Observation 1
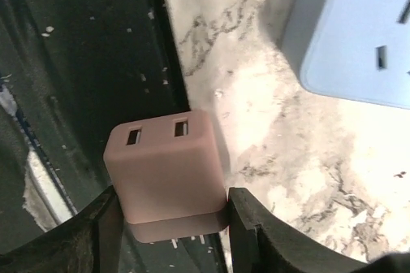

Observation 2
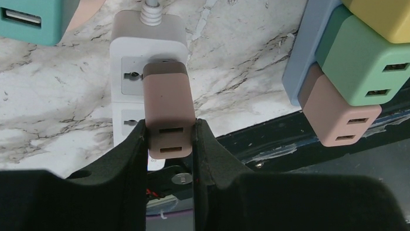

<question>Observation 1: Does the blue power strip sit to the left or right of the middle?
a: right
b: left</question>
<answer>a</answer>
